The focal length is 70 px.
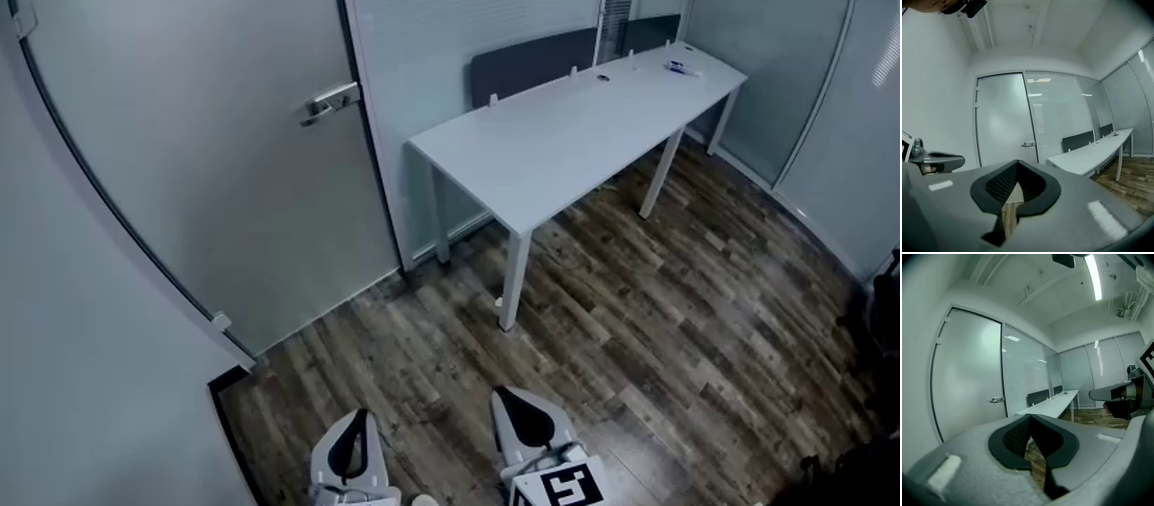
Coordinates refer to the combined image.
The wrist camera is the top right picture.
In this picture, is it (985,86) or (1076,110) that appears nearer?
(985,86)

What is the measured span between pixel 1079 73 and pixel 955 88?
2682mm

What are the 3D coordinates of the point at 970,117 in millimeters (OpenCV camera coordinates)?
(-885, -126, 949)

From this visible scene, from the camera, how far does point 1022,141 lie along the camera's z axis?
3.495 feet

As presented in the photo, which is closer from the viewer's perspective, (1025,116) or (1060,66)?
(1025,116)

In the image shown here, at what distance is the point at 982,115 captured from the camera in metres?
1.018

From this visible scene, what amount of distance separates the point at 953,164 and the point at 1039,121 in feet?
3.662

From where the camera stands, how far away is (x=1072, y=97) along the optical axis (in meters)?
1.331

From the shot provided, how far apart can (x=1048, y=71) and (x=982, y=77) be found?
1.314m

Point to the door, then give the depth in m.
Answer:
(1002, 123), 1.054 m

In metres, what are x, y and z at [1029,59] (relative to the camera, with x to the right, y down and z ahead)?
(0.081, -1.464, 1.329)

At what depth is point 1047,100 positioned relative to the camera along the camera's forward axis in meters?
1.228

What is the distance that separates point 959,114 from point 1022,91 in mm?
1123

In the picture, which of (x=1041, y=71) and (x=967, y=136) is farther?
(x=1041, y=71)

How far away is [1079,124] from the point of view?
4.157 feet

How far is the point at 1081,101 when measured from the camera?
1360mm

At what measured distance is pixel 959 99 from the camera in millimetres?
914

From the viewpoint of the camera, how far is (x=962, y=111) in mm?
934
